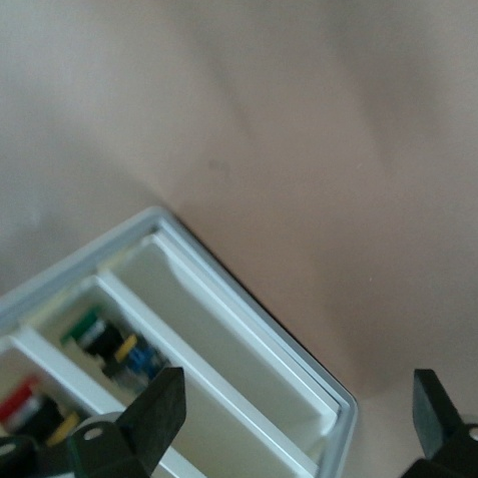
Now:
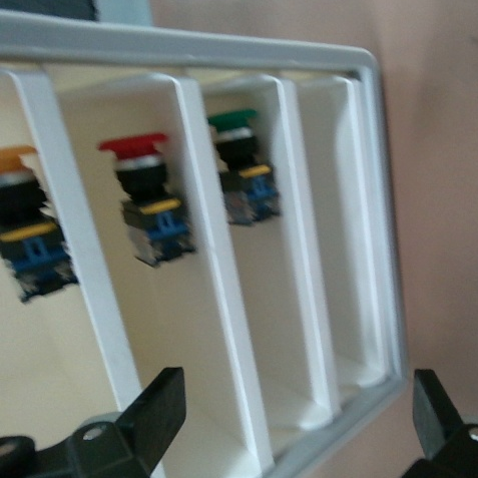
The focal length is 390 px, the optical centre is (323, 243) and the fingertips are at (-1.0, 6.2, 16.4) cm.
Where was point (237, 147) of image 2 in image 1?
[101, 339]
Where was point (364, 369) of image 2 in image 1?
[320, 419]
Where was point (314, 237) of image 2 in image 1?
[200, 359]
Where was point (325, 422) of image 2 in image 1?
out of view
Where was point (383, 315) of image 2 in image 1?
[299, 369]
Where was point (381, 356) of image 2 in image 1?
[322, 399]
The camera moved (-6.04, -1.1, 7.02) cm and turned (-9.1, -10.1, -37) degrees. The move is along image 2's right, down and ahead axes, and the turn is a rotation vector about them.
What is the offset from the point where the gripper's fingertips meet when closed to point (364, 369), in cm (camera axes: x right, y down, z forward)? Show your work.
Match in image 1: (320, 419)
Lens distortion: small
With the camera's turn undone = (320, 419) rotated by (9.1, 10.1, 37) degrees = (302, 338)
Parallax in x = 302 − 364 = -62 px
Pixels from centre = 302 − 323 = -21 px
Depth = (focal length × move right − pixels from centre × move ahead) / parallax = (390 × (-6.04) − (-21) × 7.02) / (-62) = (-2355.6 − (-147.42)) / (-62) = -2208.18 / (-62) = 35.6 cm
Right of the camera = (x − centre x) × depth / focal length = (364 − 323) × 35.6 / 390 = 3.7 cm
Down from the camera = (y − centre y) × depth / focal length = (369 − 243) × 35.6 / 390 = 11.5 cm
Offset = (right, down, depth) − fingertips = (3.7, 11.5, 35.6) − (-1.0, 6.2, 16.4) = (4.7, 5.3, 19.2) cm
Is that point where the fingertips would close? no
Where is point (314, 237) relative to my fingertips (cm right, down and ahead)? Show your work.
Match in image 1: (200, 359)
Lens distortion: small
With the camera's turn undone = (200, 359) rotated by (9.1, 10.1, 37) degrees = (247, 225)
Parallax in x = 247 − 314 = -67 px
Pixels from centre = 247 − 323 = -76 px
Depth = (focal length × move right − pixels from centre × move ahead) / parallax = (390 × (-6.04) − (-76) × 7.02) / (-67) = (-2355.6 − (-533.52)) / (-67) = -1822.08 / (-67) = 27.2 cm
Right of the camera = (x − centre x) × depth / focal length = (314 − 323) × 27.2 / 390 = -0.6 cm
Down from the camera = (y − centre y) × depth / focal length = (237 − 243) × 27.2 / 390 = -0.4 cm
Offset = (right, down, depth) − fingertips = (-0.6, -0.4, 27.2) − (-1.0, 6.2, 16.4) = (0.4, -6.6, 10.8) cm
Is that point where the fingertips would close? no
